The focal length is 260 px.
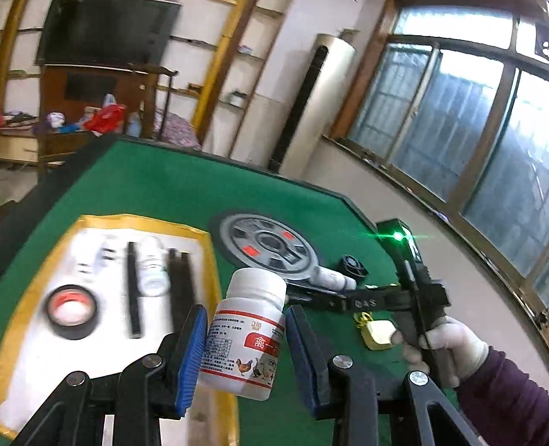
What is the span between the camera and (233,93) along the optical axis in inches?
80.86

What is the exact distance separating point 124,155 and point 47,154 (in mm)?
922

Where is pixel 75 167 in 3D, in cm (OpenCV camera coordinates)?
(-42.3, -13.2, 43.4)

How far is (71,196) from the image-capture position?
354 millimetres

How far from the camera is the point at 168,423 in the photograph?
156 mm

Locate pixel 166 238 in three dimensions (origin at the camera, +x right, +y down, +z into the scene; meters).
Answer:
(-0.147, 0.020, 0.334)

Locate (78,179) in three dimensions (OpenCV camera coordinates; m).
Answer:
(-0.385, -0.097, 0.405)

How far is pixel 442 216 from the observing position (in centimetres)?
121.9

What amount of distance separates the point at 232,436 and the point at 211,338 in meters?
0.112

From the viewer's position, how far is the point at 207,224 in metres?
0.460

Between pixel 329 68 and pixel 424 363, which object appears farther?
pixel 329 68

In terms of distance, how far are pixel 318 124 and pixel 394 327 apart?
1961mm

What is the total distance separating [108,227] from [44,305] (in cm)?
15.1

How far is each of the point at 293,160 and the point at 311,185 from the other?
130.4 centimetres

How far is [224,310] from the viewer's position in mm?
106

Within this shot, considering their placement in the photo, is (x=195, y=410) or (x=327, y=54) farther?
(x=327, y=54)

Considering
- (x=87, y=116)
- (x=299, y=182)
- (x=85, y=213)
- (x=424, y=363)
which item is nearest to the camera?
(x=424, y=363)

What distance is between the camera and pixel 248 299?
0.108m

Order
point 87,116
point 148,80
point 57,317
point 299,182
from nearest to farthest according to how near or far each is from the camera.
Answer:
point 57,317
point 299,182
point 148,80
point 87,116

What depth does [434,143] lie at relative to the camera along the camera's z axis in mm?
1457

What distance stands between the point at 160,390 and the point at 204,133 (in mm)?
2359

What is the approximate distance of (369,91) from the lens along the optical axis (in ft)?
6.595

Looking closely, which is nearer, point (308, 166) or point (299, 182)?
point (299, 182)
